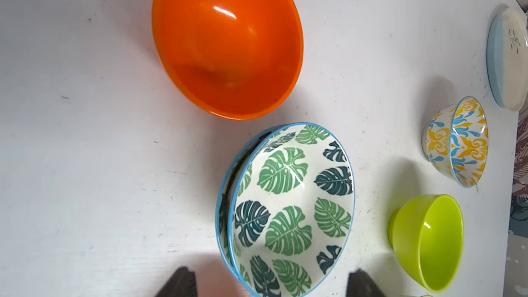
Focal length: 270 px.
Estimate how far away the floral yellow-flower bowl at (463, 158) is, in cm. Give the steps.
Actual span ≈ 12.1 cm
Edge pixels: (442, 109), (479, 179)
Apparent span = √((479 - 442)² + (179 - 109)²) = 79 px
Distance = focal length · actual span / apparent span = 270 · 12.1 / 79 = 41.4 cm
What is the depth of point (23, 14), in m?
0.17
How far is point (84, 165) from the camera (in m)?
0.18
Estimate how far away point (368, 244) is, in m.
0.34
